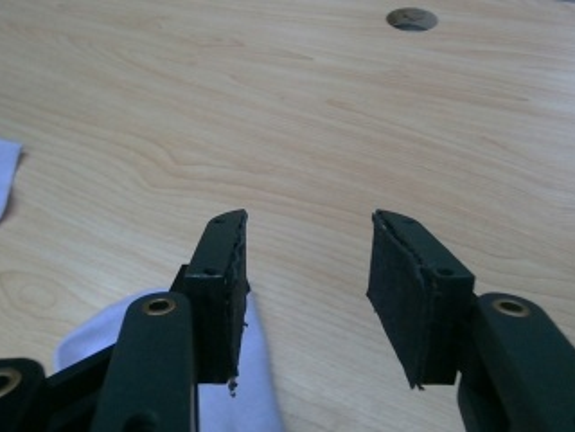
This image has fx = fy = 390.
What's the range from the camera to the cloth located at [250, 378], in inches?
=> ~7.0 in
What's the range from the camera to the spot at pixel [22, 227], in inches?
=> ~9.5 in
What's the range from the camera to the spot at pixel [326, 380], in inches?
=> ~7.0 in
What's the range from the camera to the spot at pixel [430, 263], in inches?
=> ~2.9 in
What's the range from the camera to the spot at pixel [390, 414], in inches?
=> ~6.7 in
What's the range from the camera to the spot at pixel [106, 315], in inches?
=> ~7.6 in
